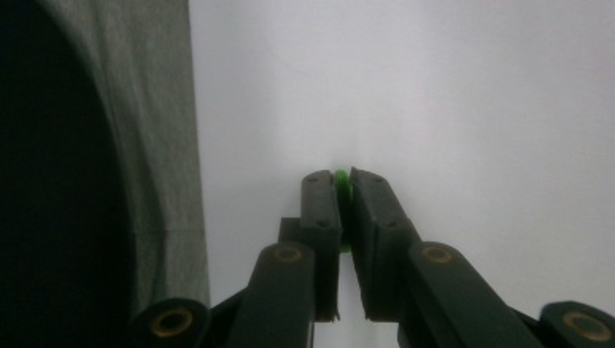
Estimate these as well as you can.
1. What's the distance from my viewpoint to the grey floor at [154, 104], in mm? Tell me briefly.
The distance between the lens and the grey floor at [154, 104] is 195 millimeters.
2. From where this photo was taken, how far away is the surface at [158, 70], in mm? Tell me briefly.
From the viewpoint of this photo, the surface at [158, 70] is 199 millimeters away.
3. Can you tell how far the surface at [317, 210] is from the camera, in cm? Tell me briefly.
The camera is separated from the surface at [317, 210] by 7.9 centimeters.
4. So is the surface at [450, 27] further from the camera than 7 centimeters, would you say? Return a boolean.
true
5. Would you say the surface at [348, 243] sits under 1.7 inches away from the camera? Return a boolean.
false
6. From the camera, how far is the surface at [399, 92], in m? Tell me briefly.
From the lens, the surface at [399, 92] is about 0.114 meters away.
